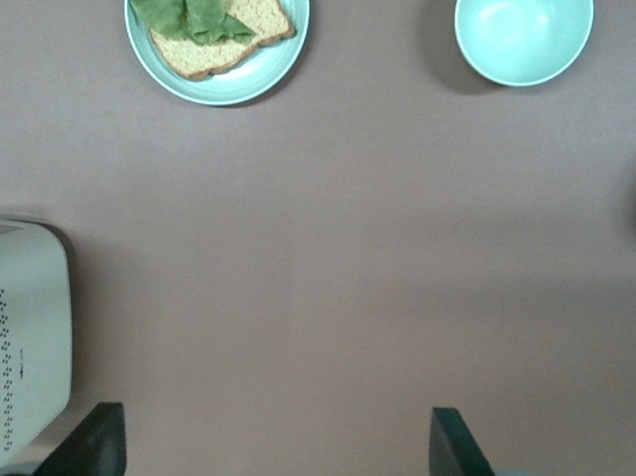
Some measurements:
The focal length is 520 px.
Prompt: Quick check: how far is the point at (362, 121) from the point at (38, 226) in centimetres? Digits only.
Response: 39.8

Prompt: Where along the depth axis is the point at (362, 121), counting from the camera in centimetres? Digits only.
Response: 58.8

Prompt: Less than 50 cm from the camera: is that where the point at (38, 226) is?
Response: Nope

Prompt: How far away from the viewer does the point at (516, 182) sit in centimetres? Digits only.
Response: 59.1

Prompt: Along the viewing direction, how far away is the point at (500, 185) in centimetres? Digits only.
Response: 59.2

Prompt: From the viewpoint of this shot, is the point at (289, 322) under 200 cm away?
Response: Yep

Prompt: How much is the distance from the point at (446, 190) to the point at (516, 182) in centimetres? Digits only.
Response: 7.9

